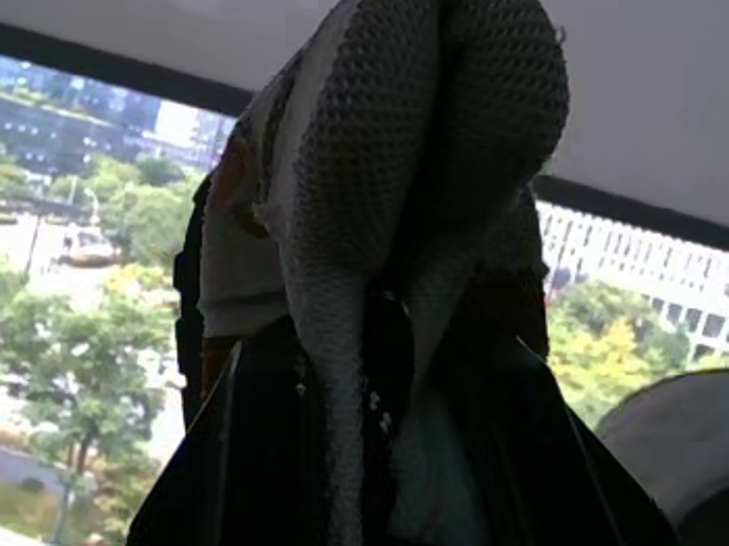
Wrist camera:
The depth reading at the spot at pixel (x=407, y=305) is 3.0 inches.
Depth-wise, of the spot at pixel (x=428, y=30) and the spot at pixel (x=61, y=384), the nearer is the spot at pixel (x=428, y=30).
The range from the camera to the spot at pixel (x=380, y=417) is 2.8 inches.
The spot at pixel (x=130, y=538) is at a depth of 2.5 inches.
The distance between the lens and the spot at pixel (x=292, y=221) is 2.9 inches.
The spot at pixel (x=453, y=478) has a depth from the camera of 2.8 inches.
